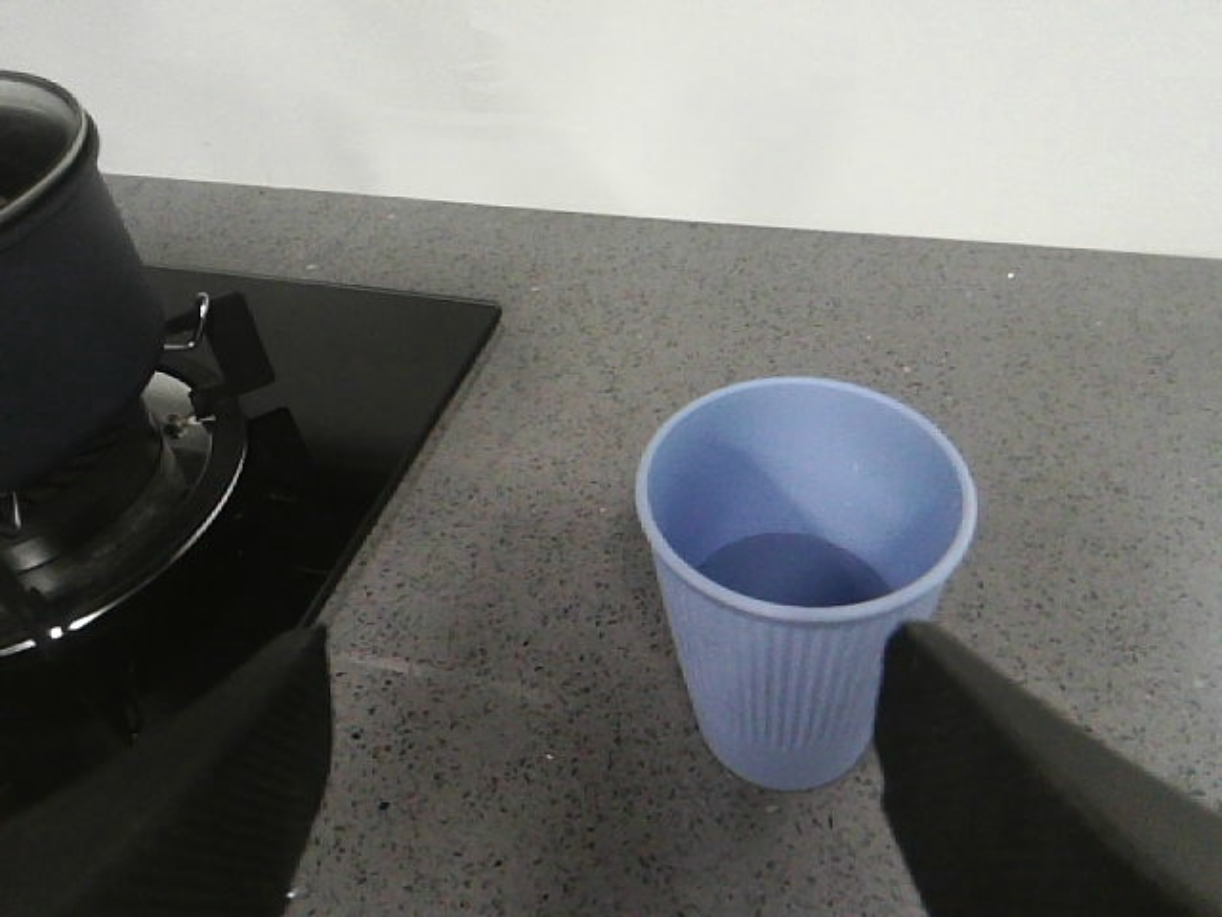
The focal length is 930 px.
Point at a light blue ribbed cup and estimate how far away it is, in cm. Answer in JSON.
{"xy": [808, 507], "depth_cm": 28.7}
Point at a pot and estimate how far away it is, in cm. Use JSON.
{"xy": [83, 323], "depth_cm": 31.6}
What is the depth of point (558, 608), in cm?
34.3
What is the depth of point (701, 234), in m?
0.514
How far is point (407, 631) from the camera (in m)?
0.342
